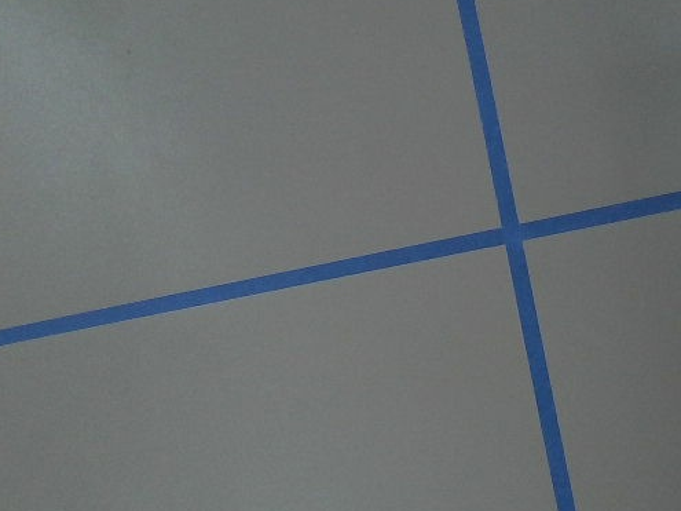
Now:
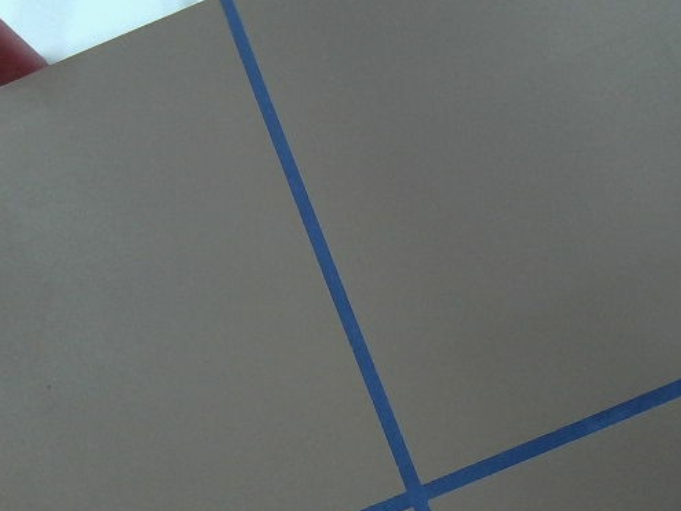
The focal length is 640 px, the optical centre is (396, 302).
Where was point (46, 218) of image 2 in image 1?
out of view
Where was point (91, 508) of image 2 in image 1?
[164, 189]
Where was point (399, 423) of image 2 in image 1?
[508, 154]
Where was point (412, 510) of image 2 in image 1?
[504, 247]
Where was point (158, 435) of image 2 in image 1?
[243, 124]
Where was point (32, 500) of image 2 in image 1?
[103, 170]
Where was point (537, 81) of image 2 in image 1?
out of view
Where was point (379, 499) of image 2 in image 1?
[470, 230]
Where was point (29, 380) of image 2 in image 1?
[110, 43]
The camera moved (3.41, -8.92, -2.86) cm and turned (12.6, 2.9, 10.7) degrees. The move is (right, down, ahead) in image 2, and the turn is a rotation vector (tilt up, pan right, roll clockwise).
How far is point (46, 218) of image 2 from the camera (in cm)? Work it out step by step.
Match in image 1: out of view, so can't triangulate
Estimated depth ≈ 46.5 cm
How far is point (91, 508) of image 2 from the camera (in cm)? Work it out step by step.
Match in image 1: (164, 189)
Lens distortion: small
Without the rotation = (164, 189) rotated by (-12.6, -2.9, -10.7) degrees = (124, 378)
Parallax in y = 378 - 508 = -130 px
Pixels from centre = 378 - 302 = 76 px
Depth = (focal length × move down - pixels from centre × move ahead) / parallax = (640 × (-8.92) - 76 × (-2.86)) / (-130) = (-5708.8 - (-217.36)) / (-130) = -5491.44 / (-130) = 42.2 cm
